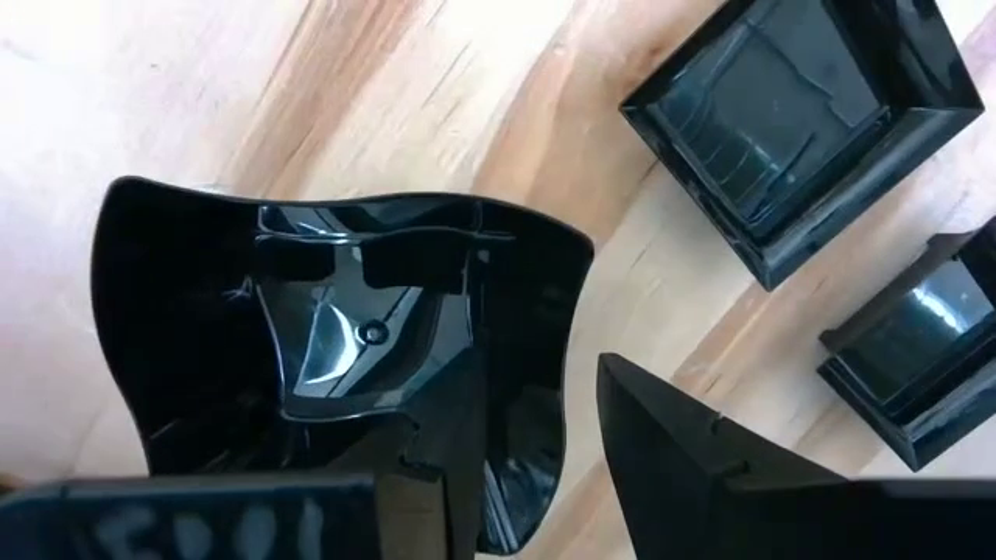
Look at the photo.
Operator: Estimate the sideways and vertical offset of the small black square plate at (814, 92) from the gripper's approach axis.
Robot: You'd move 6.1 centimetres to the right and 5.8 centimetres up.
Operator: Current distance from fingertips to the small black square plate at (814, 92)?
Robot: That's about 8.8 centimetres.
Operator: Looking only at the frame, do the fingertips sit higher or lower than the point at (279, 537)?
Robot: In the frame, the fingertips appear higher than the point at (279, 537).
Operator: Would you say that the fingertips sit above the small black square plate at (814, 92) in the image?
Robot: No.
